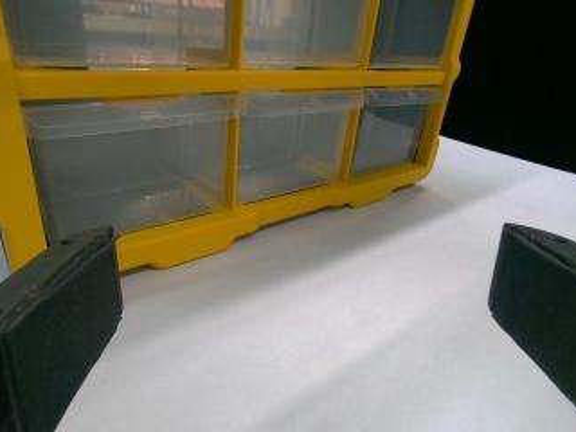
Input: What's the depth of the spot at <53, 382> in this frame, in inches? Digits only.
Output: 2.6
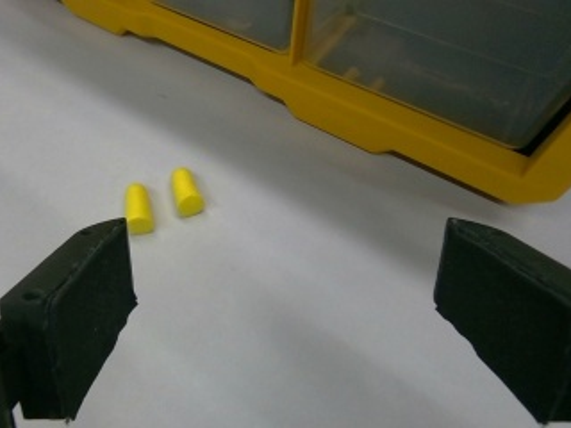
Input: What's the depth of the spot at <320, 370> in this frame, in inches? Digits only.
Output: 5.5
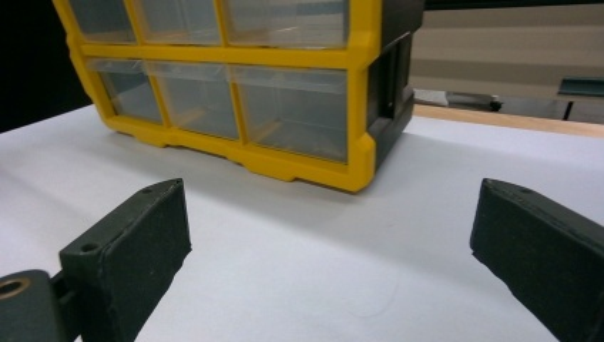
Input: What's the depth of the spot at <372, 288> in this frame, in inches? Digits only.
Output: 7.3
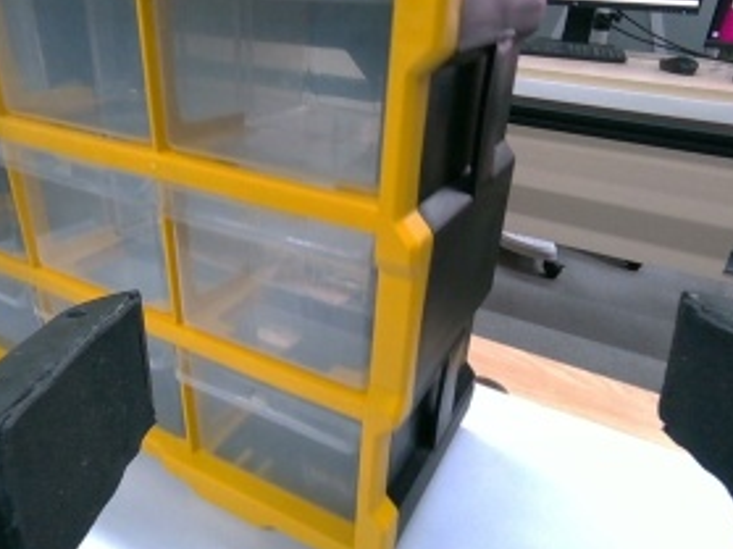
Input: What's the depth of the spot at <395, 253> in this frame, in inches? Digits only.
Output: 8.4
